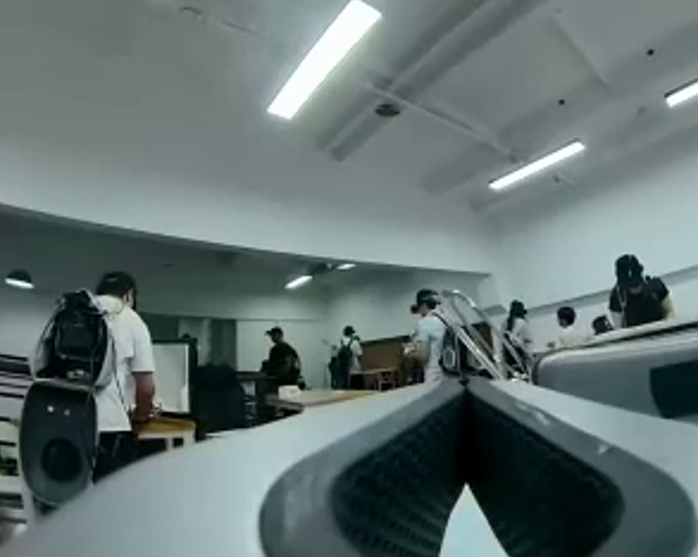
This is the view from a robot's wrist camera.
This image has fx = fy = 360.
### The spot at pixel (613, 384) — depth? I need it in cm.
11.0

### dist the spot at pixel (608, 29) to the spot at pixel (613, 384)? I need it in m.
3.606

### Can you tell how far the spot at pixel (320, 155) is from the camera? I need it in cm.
390.0

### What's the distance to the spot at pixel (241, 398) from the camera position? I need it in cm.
294.7

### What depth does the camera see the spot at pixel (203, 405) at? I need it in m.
2.657

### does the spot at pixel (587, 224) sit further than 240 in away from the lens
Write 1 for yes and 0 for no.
0

